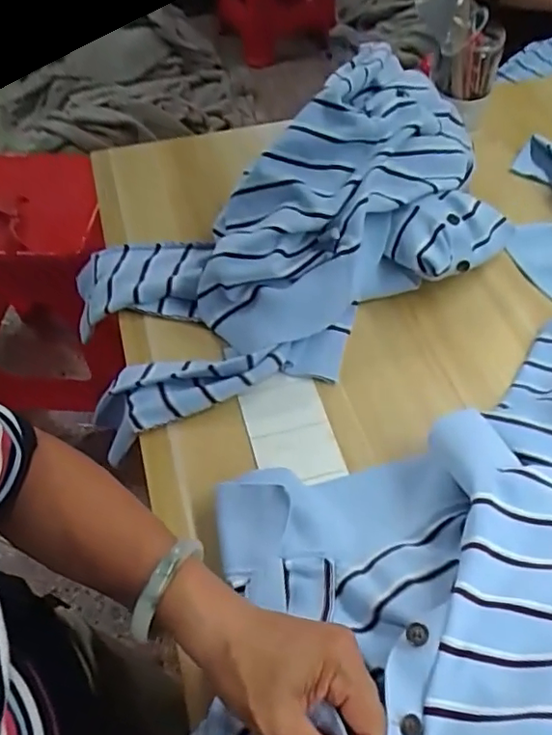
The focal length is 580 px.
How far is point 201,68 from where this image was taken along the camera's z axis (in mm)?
1910

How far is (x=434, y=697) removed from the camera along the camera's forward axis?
1.103ft

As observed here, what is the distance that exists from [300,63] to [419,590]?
208.2 cm

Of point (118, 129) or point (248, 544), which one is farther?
point (118, 129)

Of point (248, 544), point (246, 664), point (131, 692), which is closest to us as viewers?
point (246, 664)

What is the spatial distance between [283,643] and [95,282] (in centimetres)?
45.3

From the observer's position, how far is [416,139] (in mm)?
615

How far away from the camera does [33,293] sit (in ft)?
3.48

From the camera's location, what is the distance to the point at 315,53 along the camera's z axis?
2.09 m

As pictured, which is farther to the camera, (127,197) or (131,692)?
(127,197)

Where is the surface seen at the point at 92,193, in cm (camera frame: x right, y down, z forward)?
(-33.0, -31.3, 104.7)

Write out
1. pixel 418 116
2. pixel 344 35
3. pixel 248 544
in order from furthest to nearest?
pixel 344 35 → pixel 418 116 → pixel 248 544

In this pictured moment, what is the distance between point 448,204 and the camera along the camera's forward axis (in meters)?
0.60

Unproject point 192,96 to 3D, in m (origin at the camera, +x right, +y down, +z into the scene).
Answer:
(-0.275, -0.891, 1.919)

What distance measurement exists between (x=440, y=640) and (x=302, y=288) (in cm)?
32.6

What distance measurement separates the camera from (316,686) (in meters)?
0.31

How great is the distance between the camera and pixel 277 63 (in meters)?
2.10

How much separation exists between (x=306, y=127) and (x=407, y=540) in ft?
1.28

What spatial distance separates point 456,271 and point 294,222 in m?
0.18

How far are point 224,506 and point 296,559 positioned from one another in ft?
0.23

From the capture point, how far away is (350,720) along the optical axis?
1.034 feet

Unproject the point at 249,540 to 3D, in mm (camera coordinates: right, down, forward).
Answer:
(-20, 130, 439)

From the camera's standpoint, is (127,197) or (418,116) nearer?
(418,116)
